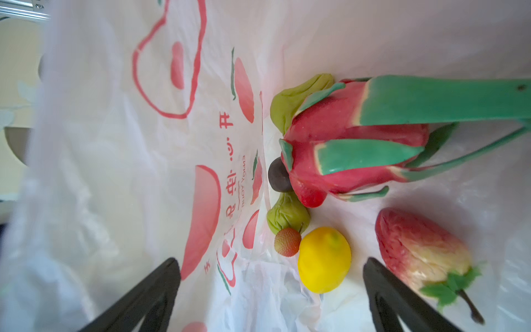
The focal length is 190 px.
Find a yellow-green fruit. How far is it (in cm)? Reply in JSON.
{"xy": [325, 256], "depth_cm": 22.8}
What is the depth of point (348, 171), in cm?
13.6
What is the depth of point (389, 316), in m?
0.079
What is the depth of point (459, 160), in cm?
12.7
